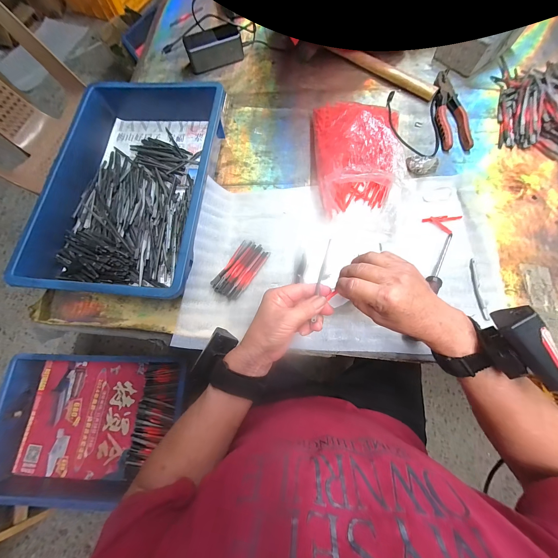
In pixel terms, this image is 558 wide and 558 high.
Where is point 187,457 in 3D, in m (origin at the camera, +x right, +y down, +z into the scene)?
(-0.094, 0.183, 0.242)

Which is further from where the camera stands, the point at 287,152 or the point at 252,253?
the point at 287,152

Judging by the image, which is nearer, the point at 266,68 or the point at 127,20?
the point at 266,68

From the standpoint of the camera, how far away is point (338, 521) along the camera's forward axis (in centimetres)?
16.2

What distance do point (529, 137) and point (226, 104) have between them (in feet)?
2.054

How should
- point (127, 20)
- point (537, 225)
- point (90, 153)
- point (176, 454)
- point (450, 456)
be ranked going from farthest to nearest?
point (127, 20), point (450, 456), point (90, 153), point (537, 225), point (176, 454)

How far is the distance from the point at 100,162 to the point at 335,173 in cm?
48.9

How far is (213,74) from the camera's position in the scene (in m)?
0.585

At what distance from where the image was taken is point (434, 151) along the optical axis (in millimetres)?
479

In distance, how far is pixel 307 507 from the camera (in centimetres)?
17.0

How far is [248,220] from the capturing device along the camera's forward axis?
455mm

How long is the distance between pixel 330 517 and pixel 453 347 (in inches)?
7.22

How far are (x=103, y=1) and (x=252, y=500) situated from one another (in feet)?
7.747

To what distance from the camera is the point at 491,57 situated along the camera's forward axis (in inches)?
20.44

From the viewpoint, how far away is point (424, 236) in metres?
0.423

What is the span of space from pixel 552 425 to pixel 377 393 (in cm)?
26.4

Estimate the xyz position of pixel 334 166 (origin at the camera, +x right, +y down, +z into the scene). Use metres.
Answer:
(0.097, -0.196, 0.412)

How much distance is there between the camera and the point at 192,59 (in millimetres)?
560

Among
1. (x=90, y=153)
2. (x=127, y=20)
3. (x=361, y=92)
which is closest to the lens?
(x=90, y=153)

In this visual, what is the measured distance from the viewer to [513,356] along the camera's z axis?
0.207 m

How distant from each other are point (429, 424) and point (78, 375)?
3.588 ft

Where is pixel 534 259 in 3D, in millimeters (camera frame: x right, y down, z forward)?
(432, -33, 400)

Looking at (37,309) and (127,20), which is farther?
(127,20)
